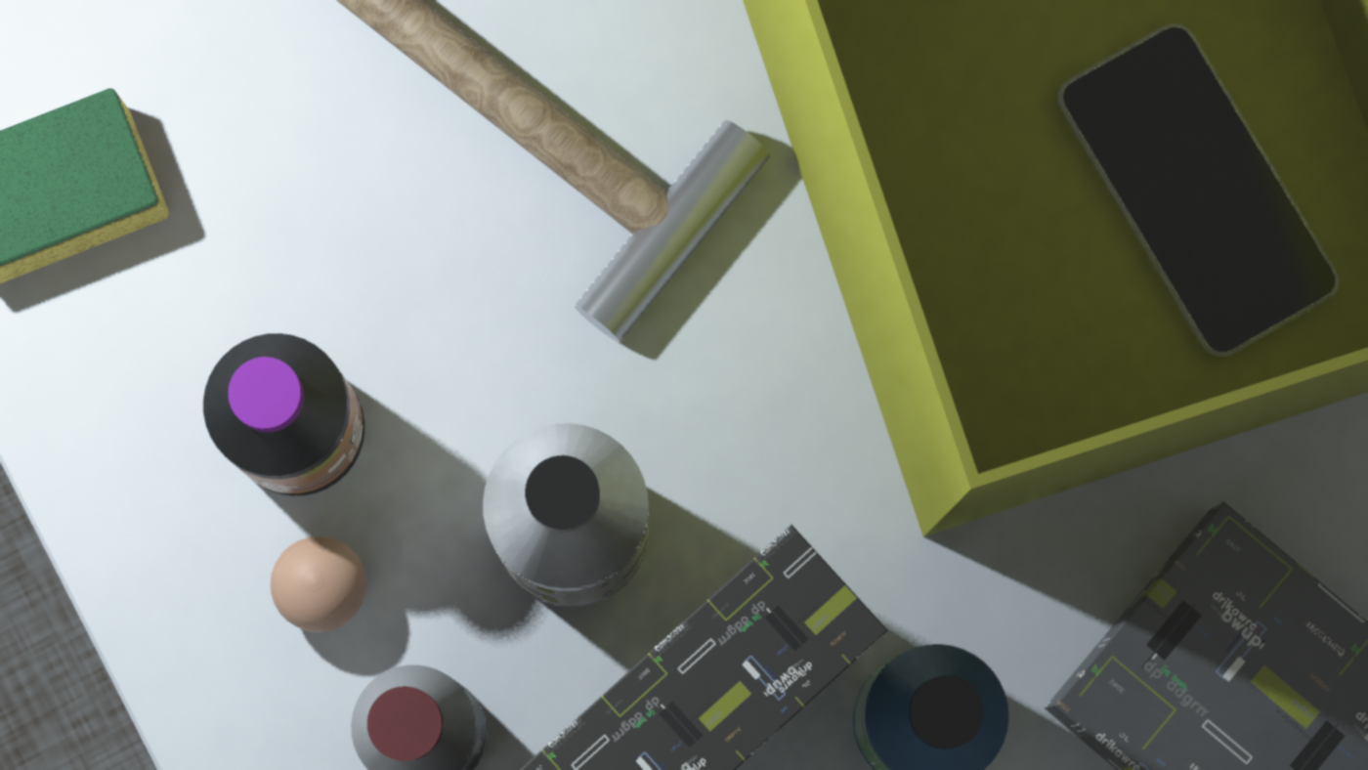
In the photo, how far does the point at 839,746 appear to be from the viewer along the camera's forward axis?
1.460 m

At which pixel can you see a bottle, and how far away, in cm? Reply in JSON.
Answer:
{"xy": [568, 514], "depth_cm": 129.1}

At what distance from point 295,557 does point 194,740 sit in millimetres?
100

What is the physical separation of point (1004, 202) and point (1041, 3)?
0.096m

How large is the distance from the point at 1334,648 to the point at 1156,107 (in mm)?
261

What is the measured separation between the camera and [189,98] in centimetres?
149.6

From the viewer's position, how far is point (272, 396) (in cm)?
135.0

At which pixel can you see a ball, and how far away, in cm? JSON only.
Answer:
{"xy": [318, 583], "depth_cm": 142.4}

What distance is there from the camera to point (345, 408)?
4.553ft

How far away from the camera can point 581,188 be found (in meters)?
1.473

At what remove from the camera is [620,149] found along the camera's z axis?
1495 mm

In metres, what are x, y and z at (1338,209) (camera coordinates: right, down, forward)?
(0.302, -0.081, 1.492)

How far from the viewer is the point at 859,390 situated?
1.481 m

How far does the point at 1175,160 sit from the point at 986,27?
107 millimetres

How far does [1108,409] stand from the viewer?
1.478 meters

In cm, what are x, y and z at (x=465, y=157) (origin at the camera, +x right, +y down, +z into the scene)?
(-10.1, -10.5, 149.3)
